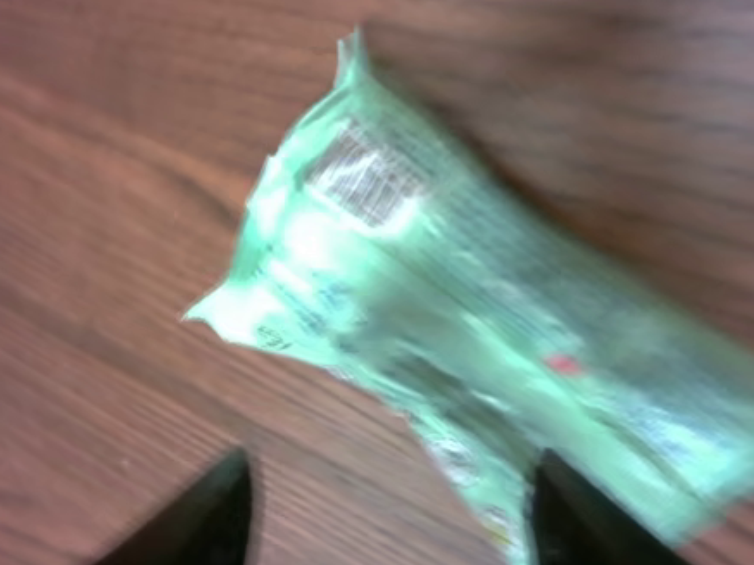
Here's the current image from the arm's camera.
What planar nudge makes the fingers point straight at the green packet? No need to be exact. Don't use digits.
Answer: right by three millimetres, then up by nineteen millimetres
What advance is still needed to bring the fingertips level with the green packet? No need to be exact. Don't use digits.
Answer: thirty-eight millimetres
